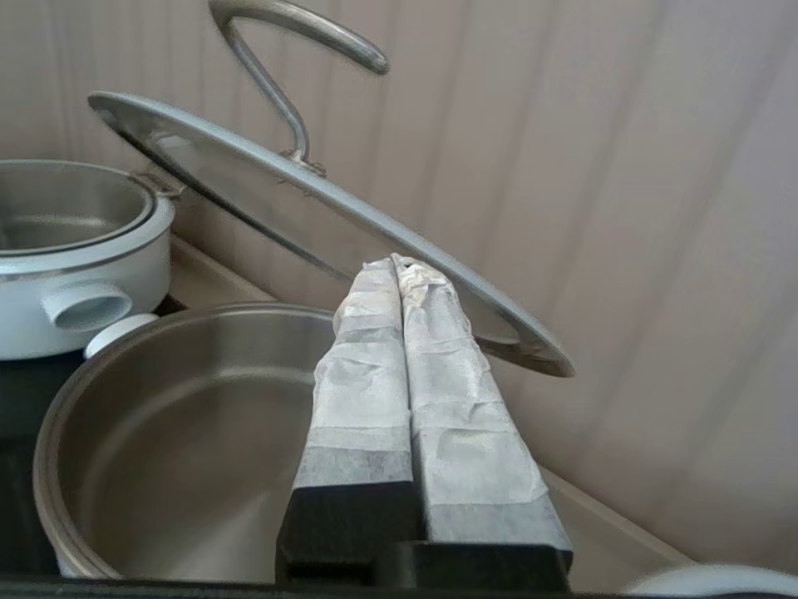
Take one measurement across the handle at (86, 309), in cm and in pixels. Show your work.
True span ~ 4.9 cm
Edge pixels: (85, 283), (88, 330)
Span in the image = sqrt((88 - 85)**2 + (330 - 283)**2) = 47 px
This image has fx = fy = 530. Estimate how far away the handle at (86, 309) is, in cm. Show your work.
Depth = focal length * true span / span in the image = 530 * 4.9 / 47 = 55.3 cm
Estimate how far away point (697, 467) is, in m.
0.42
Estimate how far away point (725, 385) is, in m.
0.39
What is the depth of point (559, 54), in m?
0.39
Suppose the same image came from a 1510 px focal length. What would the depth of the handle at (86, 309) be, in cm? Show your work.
Depth = focal length * true span / span in the image = 1510 * 4.9 / 47 = 157.4 cm
